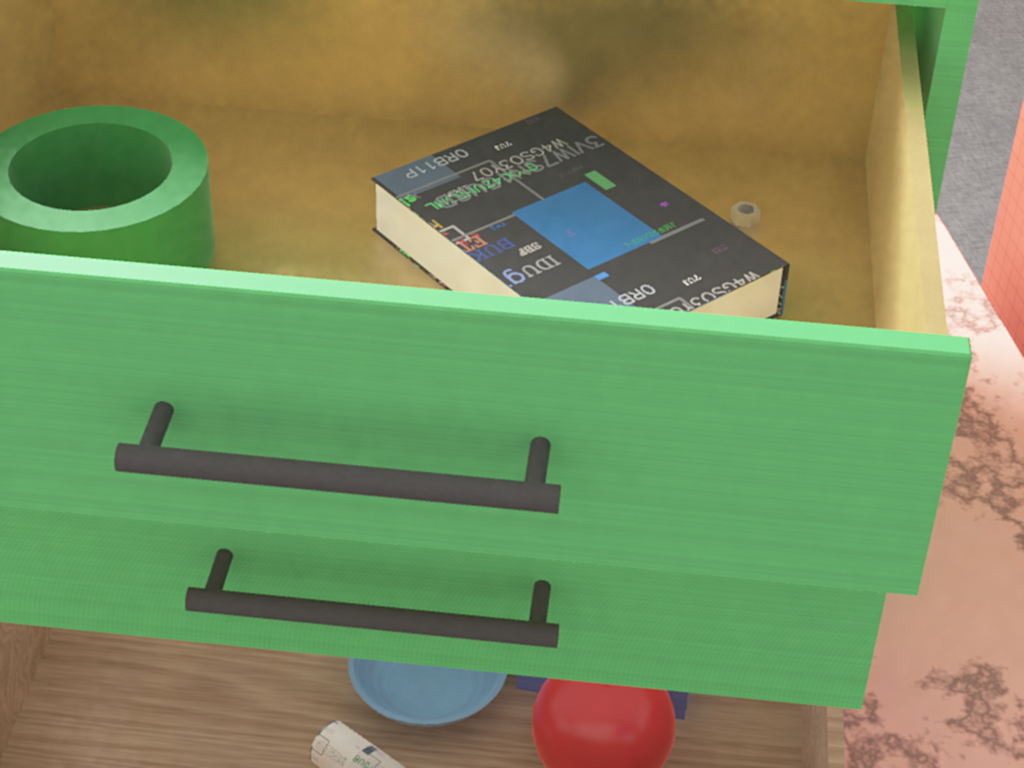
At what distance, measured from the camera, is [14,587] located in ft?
2.982

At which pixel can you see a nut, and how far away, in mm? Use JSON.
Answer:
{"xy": [745, 214], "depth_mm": 953}

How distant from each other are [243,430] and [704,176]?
345 millimetres

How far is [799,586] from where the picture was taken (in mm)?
852

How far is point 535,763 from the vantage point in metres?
1.044

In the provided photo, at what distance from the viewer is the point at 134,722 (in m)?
1.059

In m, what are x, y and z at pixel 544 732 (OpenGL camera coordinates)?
(0.017, -0.183, -1.000)

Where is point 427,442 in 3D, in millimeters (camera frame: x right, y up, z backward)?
(-33, -23, -737)

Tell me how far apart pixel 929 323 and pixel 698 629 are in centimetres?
20.9

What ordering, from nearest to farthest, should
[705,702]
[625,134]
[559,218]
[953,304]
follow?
[559,218] < [625,134] < [705,702] < [953,304]

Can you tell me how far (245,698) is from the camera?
3.525 ft

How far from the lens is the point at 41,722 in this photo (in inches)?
41.60

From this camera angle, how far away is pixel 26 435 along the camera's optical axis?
29.86 inches

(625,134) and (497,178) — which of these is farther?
(625,134)

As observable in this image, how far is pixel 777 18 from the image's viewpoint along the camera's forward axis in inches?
37.93

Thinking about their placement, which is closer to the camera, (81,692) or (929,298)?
(929,298)

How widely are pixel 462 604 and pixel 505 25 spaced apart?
0.304 metres

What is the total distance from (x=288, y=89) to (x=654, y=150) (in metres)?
0.198
